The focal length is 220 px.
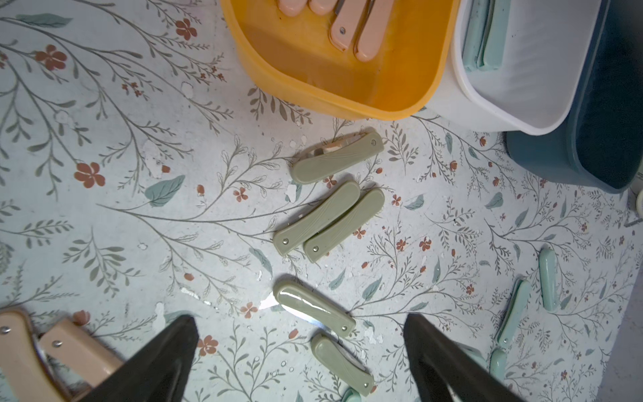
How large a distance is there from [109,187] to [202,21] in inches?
5.60

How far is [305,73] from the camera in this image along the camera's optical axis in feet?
0.676

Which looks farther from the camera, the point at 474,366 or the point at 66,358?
the point at 66,358

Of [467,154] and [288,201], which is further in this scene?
[467,154]

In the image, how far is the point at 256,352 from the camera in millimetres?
220

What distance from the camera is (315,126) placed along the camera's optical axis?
0.213m

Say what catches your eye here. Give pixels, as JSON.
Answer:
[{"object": "yellow box", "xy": [296, 88]}]

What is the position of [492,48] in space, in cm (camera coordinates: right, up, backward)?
(19.7, 14.9, -23.8)

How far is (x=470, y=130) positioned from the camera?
266 mm

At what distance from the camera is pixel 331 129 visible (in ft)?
0.715

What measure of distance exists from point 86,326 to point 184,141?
15.8 centimetres

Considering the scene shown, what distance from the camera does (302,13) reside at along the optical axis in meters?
0.199

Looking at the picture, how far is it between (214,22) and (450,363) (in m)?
0.244

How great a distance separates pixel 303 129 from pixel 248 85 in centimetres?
5.9

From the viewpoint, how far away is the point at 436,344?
0.074 m

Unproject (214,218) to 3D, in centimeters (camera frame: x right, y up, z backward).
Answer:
(-8.0, -1.6, -19.7)

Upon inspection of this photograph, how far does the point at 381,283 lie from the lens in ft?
0.831

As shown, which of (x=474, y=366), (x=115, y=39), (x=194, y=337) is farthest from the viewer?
(x=115, y=39)
